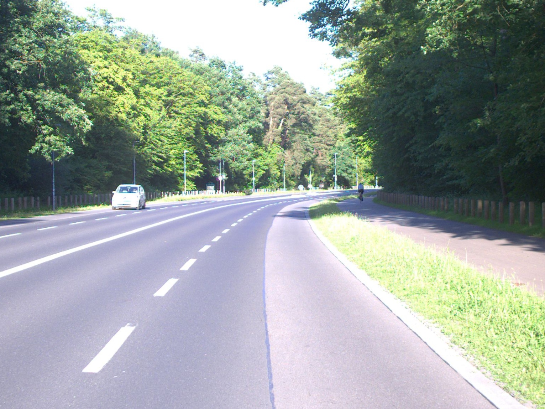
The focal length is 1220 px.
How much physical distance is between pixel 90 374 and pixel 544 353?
3910 millimetres

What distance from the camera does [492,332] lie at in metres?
12.3

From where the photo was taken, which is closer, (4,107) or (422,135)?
(4,107)

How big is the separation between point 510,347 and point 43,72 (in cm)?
6173

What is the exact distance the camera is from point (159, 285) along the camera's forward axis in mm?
17727

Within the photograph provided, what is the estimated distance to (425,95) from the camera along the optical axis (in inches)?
2543

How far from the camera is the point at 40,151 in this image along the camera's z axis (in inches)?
2795

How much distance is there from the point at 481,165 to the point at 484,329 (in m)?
42.5

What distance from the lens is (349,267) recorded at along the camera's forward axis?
22.3m

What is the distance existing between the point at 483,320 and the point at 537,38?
85.3 ft

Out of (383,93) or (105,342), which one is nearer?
(105,342)

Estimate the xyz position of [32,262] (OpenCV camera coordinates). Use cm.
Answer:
(-450, 108, 2277)

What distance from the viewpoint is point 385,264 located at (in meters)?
22.2

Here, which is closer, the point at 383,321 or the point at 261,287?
the point at 383,321

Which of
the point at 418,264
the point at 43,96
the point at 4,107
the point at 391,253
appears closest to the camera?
the point at 418,264

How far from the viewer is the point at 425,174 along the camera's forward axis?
72.5 m

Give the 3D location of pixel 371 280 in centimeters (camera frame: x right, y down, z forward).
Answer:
(159, 121, 1964)

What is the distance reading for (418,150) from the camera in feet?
226

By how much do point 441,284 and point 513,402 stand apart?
29.5ft

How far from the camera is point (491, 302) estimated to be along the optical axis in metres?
14.7

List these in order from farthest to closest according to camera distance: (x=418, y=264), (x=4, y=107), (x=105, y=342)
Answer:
(x=4, y=107) → (x=418, y=264) → (x=105, y=342)

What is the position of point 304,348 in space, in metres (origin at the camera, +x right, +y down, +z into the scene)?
(0.29, 1.31, 11.16)

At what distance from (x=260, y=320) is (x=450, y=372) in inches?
150
